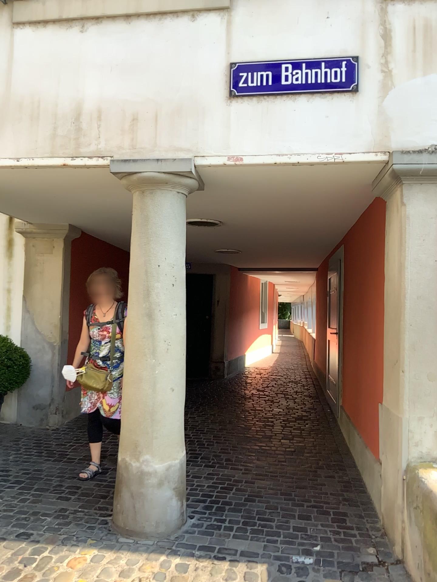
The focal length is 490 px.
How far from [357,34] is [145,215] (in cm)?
162

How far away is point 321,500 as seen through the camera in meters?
3.44

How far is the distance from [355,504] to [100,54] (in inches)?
135

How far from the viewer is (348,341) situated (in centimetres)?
495

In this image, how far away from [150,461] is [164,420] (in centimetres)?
25

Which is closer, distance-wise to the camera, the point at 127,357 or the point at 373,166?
the point at 373,166

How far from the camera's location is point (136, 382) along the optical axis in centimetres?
296

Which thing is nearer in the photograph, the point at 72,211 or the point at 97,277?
the point at 97,277

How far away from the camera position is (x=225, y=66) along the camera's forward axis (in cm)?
292

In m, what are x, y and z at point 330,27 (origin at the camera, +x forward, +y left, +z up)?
(2.84, -0.64, 1.53)

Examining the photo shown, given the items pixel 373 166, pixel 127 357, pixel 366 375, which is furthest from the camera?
pixel 366 375

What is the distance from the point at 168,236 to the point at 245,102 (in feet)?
3.01

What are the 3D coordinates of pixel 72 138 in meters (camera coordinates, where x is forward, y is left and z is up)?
(3.04, 0.91, 0.94)

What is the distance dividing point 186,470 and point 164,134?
8.47 feet

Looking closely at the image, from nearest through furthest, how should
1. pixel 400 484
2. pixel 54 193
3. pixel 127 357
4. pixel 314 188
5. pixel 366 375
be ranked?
pixel 400 484, pixel 127 357, pixel 314 188, pixel 54 193, pixel 366 375

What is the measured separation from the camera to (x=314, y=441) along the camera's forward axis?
480 centimetres

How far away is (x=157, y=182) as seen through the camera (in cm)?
294

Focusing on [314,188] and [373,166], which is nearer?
[373,166]

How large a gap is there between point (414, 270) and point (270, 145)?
3.56 feet

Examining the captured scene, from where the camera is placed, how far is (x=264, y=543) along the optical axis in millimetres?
2816

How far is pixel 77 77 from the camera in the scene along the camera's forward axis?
10.0ft

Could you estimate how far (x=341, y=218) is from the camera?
171 inches

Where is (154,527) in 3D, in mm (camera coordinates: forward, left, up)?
(2832, 375, -1383)
